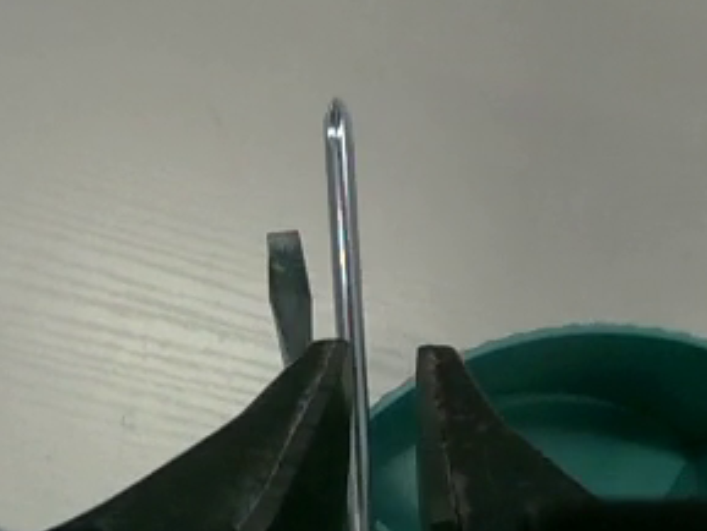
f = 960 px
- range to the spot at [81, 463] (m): 0.27
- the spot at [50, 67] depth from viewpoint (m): 0.31
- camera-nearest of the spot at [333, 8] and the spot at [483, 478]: spot at [483, 478]
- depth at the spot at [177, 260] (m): 0.29
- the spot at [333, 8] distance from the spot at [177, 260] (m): 0.10
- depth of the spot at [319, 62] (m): 0.31
